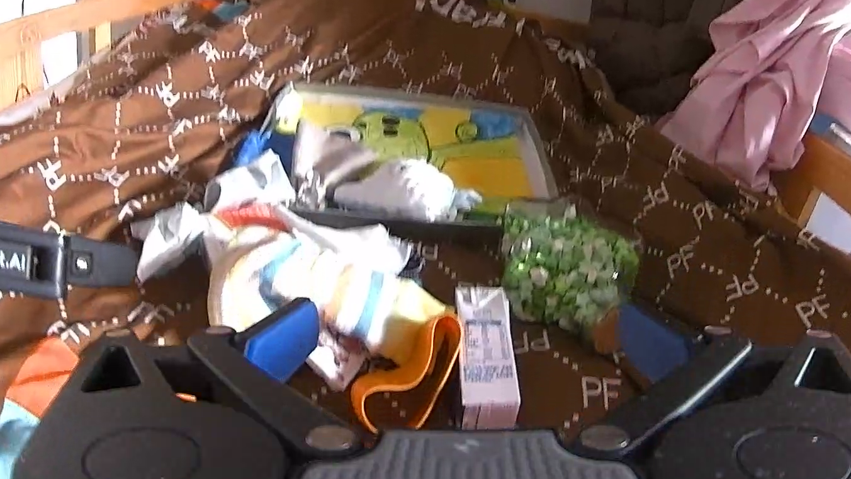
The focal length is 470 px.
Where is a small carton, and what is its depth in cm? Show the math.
Pixel: (486, 363)
Endpoints: (458, 358), (515, 355)
Size in the image = √((515 - 458)² + (358 - 355)²) = 57 px
Physical size ≈ 4.0 cm
Depth = focal length × physical size / size in the image = 470 × 4.0 / 57 = 33.0 cm
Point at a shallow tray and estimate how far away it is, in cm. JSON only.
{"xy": [536, 143], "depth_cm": 64.1}
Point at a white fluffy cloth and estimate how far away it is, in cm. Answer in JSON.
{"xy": [413, 187], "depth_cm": 46.3}
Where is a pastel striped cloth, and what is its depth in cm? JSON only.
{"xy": [313, 282], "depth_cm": 30.6}
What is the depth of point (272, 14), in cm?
70.0
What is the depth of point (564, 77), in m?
0.77
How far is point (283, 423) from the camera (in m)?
0.06
